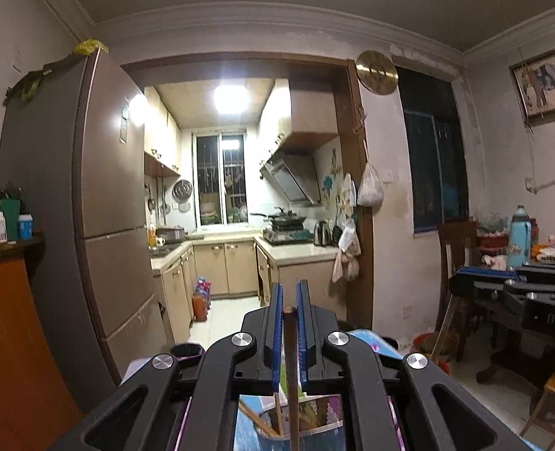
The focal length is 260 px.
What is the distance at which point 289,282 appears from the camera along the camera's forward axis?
1759 millimetres

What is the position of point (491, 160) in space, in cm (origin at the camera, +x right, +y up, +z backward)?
(192.4, 57.9, -168.5)

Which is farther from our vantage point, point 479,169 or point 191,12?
point 479,169

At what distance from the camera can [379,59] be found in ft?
4.806

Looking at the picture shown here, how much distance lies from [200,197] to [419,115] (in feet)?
9.675

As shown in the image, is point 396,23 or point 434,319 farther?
point 434,319

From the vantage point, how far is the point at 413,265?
165.5 centimetres

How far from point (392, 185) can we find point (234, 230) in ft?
7.729

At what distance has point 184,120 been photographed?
9.967ft

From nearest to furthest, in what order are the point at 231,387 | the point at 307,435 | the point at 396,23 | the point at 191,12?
the point at 231,387 → the point at 307,435 → the point at 191,12 → the point at 396,23

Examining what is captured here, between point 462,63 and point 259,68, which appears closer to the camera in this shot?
point 259,68

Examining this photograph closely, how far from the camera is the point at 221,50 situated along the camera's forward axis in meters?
1.313

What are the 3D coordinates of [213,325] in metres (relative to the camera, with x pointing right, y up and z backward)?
(-0.659, -1.022, -2.453)

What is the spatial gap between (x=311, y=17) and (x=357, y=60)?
45.8 cm

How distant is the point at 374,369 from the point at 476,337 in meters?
2.284

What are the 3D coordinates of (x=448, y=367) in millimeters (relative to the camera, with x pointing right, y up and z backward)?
(1142, -974, -1262)

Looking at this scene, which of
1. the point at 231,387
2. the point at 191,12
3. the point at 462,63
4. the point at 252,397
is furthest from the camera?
the point at 462,63

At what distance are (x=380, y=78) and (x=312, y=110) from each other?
1.836ft

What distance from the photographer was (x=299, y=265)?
1768 mm

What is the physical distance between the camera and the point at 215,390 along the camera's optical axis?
0.060 meters

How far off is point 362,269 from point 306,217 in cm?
110.4

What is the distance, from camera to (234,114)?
3.036 m

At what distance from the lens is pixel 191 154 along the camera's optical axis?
343.5 centimetres
